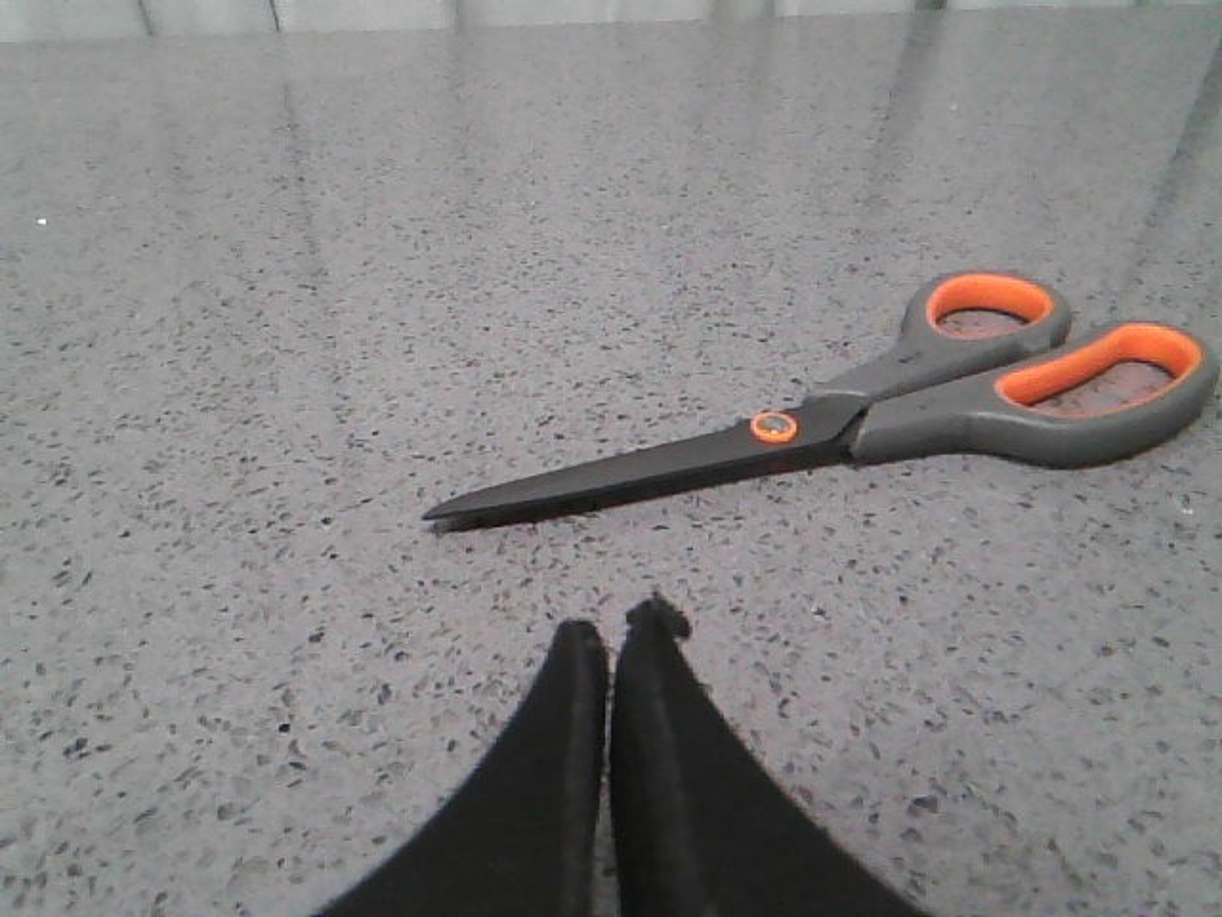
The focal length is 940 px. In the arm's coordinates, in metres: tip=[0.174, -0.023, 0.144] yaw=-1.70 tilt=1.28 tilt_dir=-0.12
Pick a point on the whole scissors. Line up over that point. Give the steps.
Whole scissors: pixel (839, 415)
Where the gripper would land: (610, 867)
Gap right in the image ≈ 0.055 m
Gap up in the image ≈ 0.107 m
Image right, in the arm's axes = (cos(yaw), sin(yaw)) = (cos(-1.70), sin(-1.70)) = (-0.129, -0.992)
Image up, in the arm's axes = (-sin(yaw), cos(yaw)) = (0.992, -0.129)
Move = gap right · image right + gap up · image up = 0.055 · (-0.129, -0.992) + 0.107 · (0.992, -0.129) = (0.099, -0.068) m
New position = tip + move = (0.174, -0.023) + (0.099, -0.068) = (0.273, -0.091) m
Length of the move = √(0.099² + (-0.068)²) = 0.120 m
Lined up before moving (within 0.02 m)? 0.120 ≥ 0.02, so no
